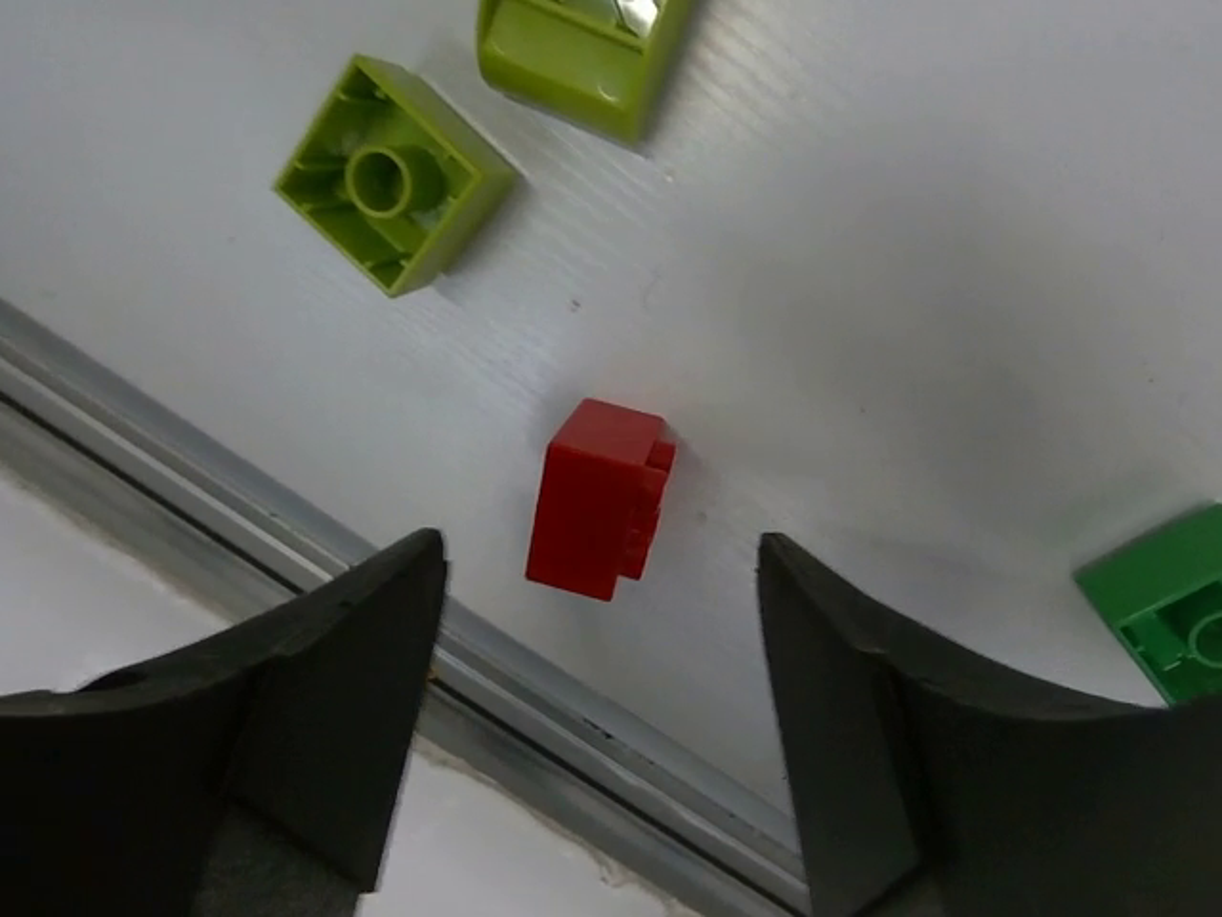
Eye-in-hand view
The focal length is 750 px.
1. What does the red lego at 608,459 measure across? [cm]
Around 2.5 cm.
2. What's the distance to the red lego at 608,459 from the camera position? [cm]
Around 14.4 cm.
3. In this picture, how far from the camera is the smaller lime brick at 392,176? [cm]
Around 14.9 cm.
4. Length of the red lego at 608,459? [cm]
Around 4.1 cm.
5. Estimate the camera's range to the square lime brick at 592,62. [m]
Around 0.129 m.
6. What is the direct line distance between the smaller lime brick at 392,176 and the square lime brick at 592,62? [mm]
Around 47 mm.
